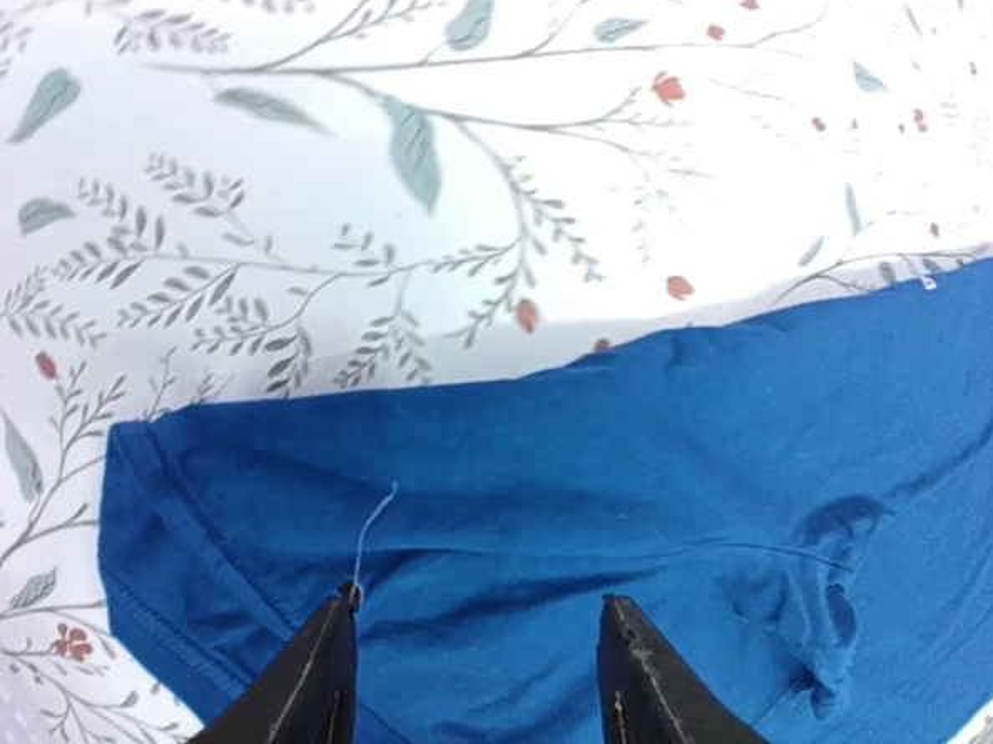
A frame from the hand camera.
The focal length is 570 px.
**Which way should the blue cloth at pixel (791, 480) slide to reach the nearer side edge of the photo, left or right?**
Right.

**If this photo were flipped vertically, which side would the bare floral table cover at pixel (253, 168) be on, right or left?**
Left.

